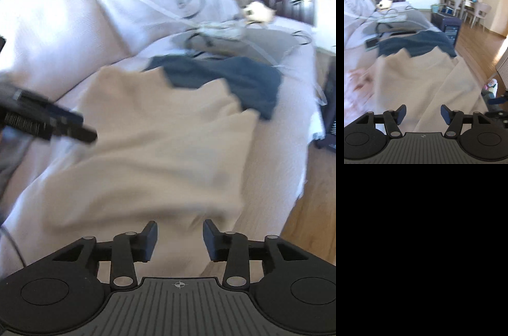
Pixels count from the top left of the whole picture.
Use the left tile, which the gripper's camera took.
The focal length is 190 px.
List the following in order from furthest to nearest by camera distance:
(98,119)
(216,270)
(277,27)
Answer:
(277,27) > (98,119) > (216,270)

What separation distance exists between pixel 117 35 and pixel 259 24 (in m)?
0.77

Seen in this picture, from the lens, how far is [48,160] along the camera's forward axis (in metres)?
0.35

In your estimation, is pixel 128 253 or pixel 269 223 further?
pixel 269 223

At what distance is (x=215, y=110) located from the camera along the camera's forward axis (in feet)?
0.89

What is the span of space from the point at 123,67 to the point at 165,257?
566mm

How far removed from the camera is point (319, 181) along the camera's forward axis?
0.61 metres

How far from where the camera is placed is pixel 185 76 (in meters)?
0.35

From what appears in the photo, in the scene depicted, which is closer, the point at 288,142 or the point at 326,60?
the point at 288,142

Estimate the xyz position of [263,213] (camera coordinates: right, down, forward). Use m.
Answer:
(0.116, 0.055, 0.210)

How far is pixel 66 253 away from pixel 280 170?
263 mm

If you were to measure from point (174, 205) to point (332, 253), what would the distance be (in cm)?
64.5

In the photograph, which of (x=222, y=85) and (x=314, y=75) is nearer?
(x=222, y=85)

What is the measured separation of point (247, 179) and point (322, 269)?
18.7cm

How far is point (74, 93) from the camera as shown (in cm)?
48.6

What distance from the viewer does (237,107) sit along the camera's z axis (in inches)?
10.23

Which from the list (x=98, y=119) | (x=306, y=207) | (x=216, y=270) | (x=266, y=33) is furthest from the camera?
(x=306, y=207)

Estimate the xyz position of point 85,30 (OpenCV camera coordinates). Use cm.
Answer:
(-28.1, -45.9, 47.8)

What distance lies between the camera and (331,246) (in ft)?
1.45

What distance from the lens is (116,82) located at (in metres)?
0.30

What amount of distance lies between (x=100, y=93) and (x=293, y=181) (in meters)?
0.33

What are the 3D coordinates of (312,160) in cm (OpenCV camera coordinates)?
(63.5, -4.2, 67.7)

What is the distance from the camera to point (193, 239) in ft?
0.61
